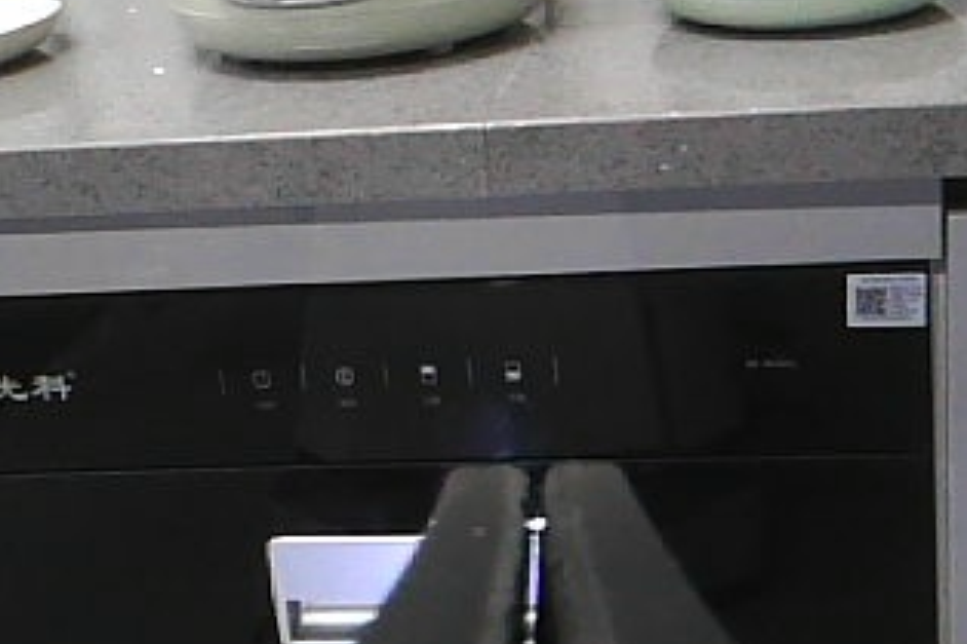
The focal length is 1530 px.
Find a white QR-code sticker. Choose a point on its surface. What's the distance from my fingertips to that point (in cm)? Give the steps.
Where the fingertips would meet: at (538, 580), depth ≈ 12.0 cm
White QR-code sticker: at (885, 300), depth ≈ 78.8 cm
Ahead = object depth − fingertip depth = 78.8 − 12.0 = 66.8 cm
Right of the fingertips ≈ 17.9 cm
Down from the fingertips ≈ 2.2 cm
Distance = √(ahead² + right² + down²) = √(66.8² + 17.9² + 2.2²) = 69.2 cm
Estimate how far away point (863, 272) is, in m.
0.79
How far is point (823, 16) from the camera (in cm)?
86.9
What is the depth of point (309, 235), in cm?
81.1
